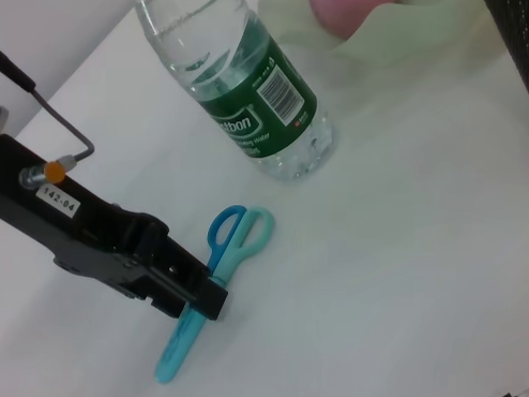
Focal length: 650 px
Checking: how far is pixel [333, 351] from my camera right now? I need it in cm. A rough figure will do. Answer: 32
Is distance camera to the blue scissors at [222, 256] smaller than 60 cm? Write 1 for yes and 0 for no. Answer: 1
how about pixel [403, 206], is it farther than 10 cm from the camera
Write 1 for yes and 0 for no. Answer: 1
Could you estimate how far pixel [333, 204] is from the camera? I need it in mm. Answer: 389
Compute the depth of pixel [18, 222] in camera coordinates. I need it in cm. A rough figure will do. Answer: 31
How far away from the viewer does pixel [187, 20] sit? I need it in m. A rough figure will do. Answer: 0.35
